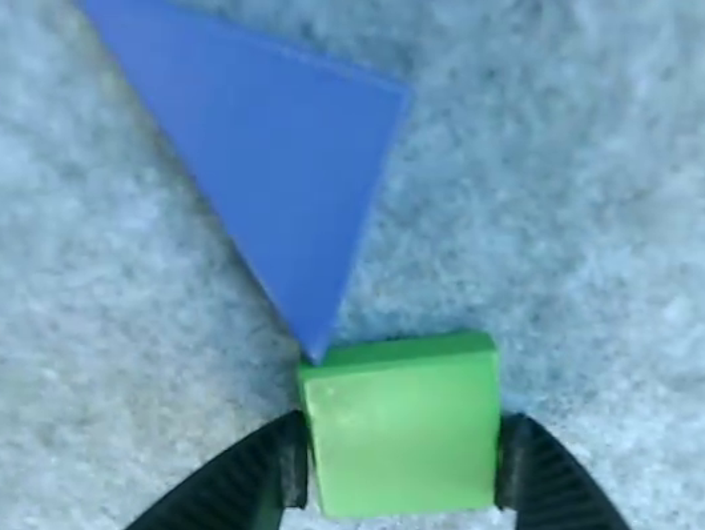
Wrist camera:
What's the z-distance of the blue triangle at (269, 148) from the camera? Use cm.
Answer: About 9.0 centimetres.
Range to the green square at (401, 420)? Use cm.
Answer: About 10.6 centimetres.
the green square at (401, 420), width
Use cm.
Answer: About 3.3 centimetres.
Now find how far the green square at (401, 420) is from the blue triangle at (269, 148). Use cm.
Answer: About 5.1 centimetres.
